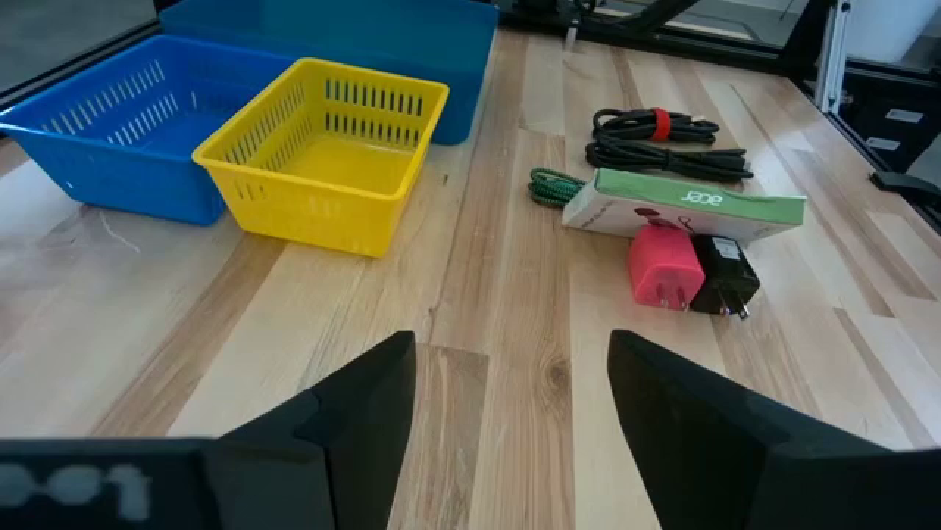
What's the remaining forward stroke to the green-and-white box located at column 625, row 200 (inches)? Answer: 6.3
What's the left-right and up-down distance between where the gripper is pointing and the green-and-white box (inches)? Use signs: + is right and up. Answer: [2.8, 0.1]
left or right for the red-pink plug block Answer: right
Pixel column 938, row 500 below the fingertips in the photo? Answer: yes
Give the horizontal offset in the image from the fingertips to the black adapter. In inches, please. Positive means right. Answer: 5.4
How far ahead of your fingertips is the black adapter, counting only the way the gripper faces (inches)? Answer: 6.2
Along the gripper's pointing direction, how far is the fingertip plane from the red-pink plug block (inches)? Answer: 6.2
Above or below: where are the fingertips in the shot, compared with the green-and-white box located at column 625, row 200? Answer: below
